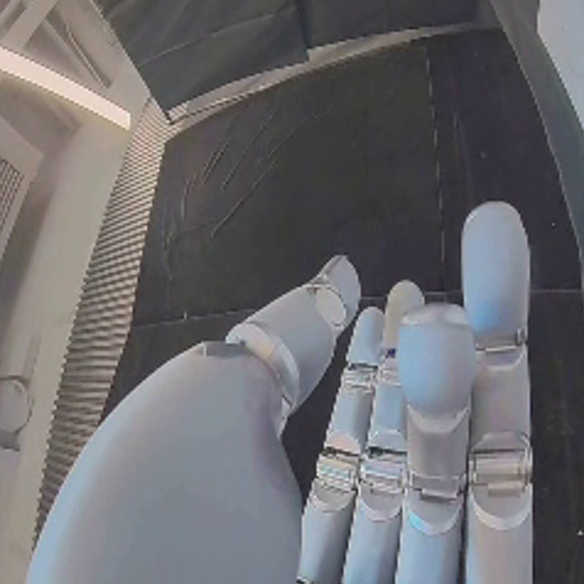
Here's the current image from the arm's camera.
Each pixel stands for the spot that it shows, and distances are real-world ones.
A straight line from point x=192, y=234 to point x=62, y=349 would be 31.1 inches long.
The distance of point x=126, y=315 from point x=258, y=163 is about 26.1 inches.
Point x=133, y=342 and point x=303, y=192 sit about 27.9 inches from each other.
